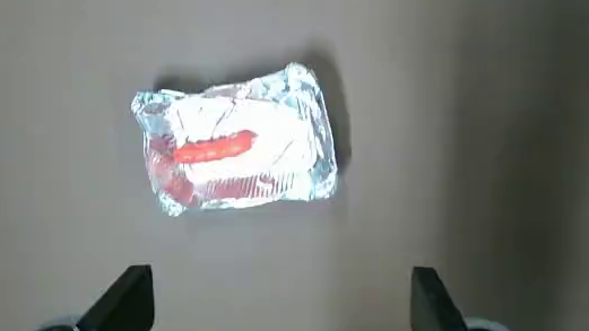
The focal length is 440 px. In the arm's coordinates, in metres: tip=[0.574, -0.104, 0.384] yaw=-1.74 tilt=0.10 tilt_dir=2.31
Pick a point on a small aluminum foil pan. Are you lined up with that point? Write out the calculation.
Small aluminum foil pan: pixel (309, 92)
Spot straight below the gripper: (324, 115)
Error right in the picture ≈ -0.018 m
Error up in the picture ≈ 0.025 m
Picture right, in the arm's axes = (cos(yaw), sin(yaw)) = (cos(-1.74), sin(-1.74)) = (-0.168, -0.986)
Picture up, in the arm's axes = (-sin(yaw), cos(yaw)) = (0.986, -0.168)
Move = error right × picture right + error up × picture up = -0.018 × (-0.168, -0.986) + 0.025 × (0.986, -0.168) = (0.028, 0.014) m
Goal = tip + move = (0.574, -0.104) + (0.028, 0.014) = (0.602, -0.090) m
Length of the move = √(0.028² + 0.014²) = 0.031 m
Lined up (within 0.02 m)? 0.031 ≥ 0.02, so no
